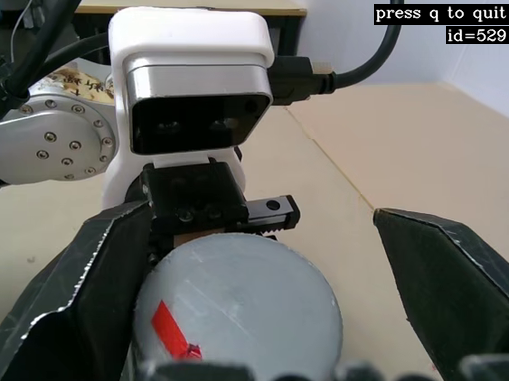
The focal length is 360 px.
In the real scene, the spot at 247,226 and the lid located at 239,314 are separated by 65 mm, point to point.
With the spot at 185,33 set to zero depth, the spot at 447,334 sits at -26 mm.
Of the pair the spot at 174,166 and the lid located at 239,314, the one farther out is the spot at 174,166.
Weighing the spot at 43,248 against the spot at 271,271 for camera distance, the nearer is the spot at 271,271.
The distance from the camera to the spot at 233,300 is 78 mm.
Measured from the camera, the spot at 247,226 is 140 mm away.
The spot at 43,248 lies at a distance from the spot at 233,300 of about 306 mm.
